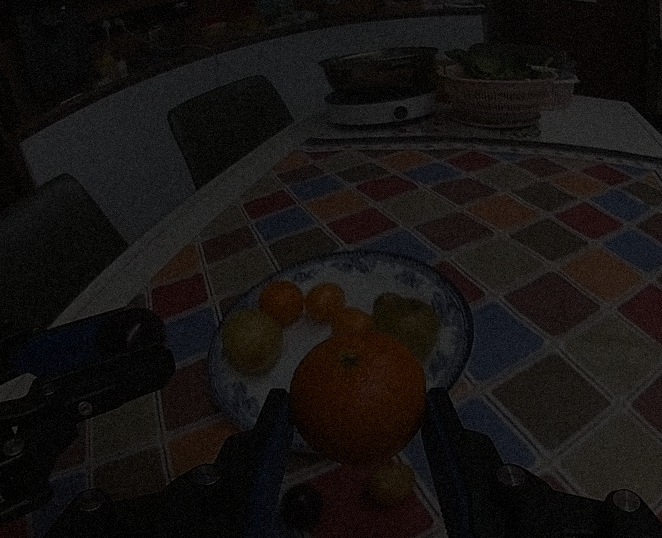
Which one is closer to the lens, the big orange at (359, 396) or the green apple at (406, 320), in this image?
Should be the big orange.
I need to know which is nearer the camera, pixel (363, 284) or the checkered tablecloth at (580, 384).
That's the checkered tablecloth at (580, 384).
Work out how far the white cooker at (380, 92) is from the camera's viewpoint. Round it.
76cm from the camera.
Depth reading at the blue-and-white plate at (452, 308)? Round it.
Depth: 31cm.
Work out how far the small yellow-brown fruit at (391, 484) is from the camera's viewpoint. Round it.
About 20cm from the camera.
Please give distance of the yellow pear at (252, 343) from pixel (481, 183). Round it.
Looks like 39cm.
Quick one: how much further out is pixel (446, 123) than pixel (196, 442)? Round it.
by 51cm
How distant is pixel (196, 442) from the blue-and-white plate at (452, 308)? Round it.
The distance is about 23cm.
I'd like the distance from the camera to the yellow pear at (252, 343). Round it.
About 29cm from the camera.
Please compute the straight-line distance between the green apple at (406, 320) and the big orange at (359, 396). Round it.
Roughly 18cm.
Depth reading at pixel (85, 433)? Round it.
I'd say 29cm.
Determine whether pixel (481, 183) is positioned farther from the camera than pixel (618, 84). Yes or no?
no
